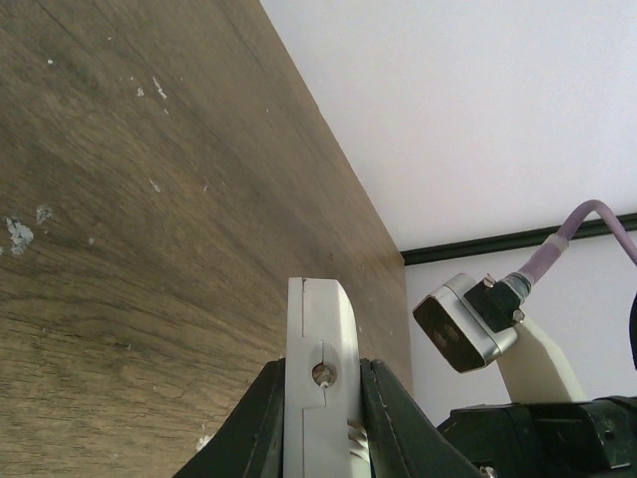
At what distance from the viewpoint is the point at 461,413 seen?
18.2 centimetres

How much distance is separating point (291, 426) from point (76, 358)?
14.8 cm

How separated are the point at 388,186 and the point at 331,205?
25.6 centimetres

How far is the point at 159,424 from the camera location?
0.21m

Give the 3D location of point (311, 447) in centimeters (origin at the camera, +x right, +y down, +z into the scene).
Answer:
(-0.2, 3.8, 7.2)

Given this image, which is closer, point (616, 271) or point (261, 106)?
point (261, 106)

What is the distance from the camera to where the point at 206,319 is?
0.26 m

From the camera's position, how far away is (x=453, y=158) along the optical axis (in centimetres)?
69.6

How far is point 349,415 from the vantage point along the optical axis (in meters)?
0.08

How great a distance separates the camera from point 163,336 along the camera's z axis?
0.22 meters

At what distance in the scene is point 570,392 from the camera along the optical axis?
15.9cm

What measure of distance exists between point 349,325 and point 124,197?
0.586 feet

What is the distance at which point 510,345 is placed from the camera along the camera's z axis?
0.18m

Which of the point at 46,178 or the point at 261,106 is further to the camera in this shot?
the point at 261,106

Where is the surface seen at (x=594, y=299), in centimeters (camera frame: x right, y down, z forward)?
(55.1, 11.5, 78.0)

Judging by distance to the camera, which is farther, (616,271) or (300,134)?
(616,271)

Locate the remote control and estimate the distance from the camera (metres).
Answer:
[318, 329], 0.085 metres

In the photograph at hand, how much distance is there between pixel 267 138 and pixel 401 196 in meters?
0.45
